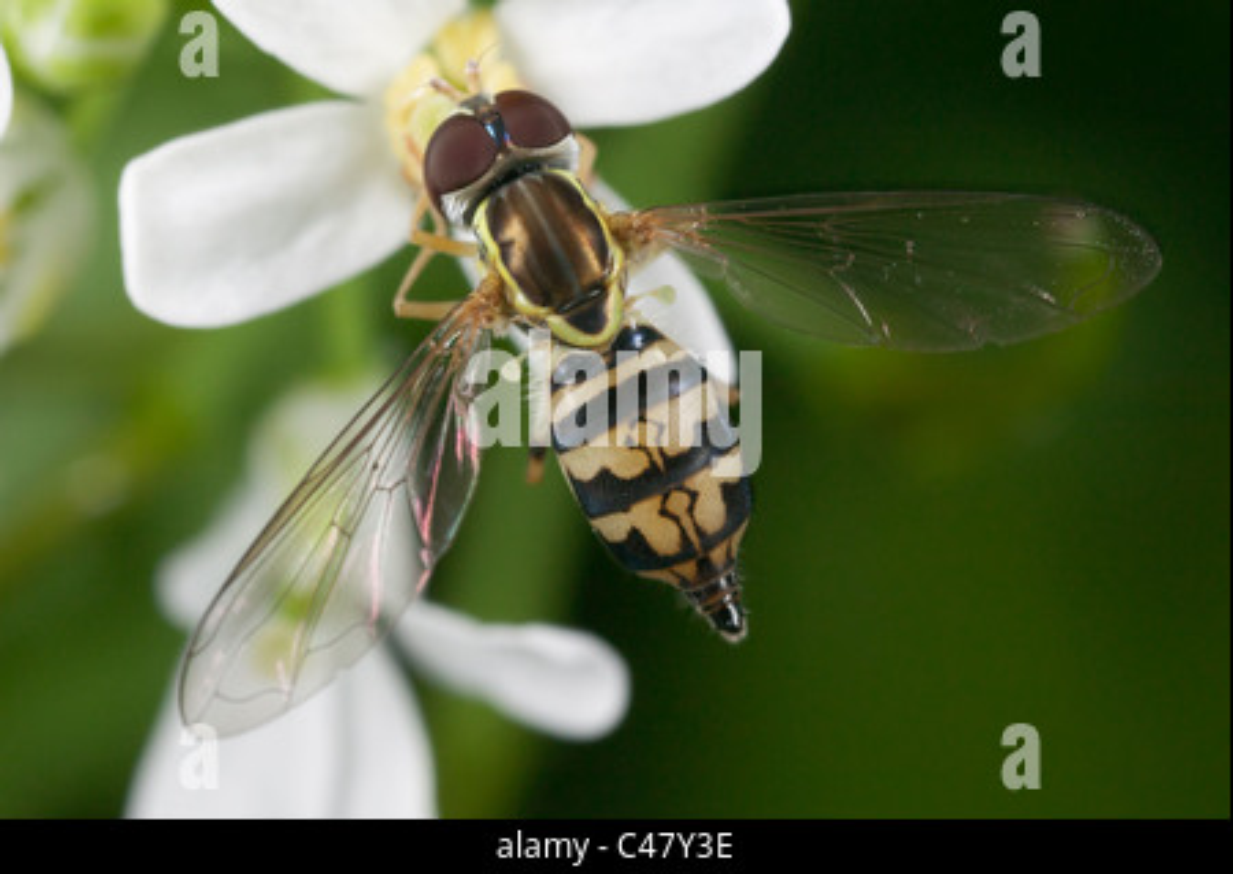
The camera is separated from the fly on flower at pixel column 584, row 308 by 4 centimetres.
